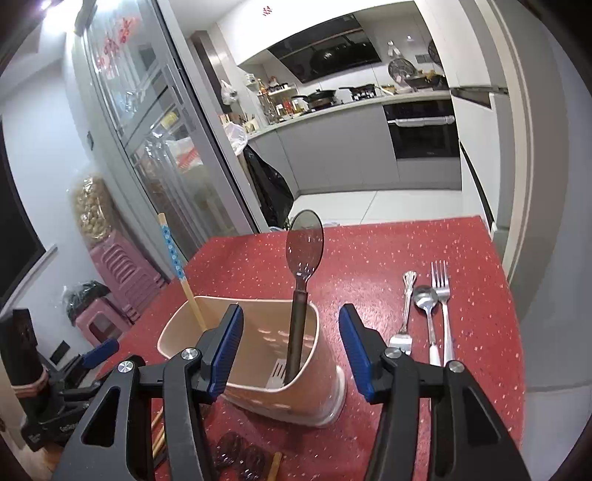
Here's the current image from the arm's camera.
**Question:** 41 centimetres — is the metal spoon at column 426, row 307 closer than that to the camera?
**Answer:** yes

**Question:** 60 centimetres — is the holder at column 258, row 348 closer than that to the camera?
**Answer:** yes

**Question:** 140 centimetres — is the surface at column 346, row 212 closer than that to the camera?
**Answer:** no

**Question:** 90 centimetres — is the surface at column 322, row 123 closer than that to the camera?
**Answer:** no

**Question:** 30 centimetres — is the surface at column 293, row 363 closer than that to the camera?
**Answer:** yes

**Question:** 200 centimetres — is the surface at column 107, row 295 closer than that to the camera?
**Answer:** yes

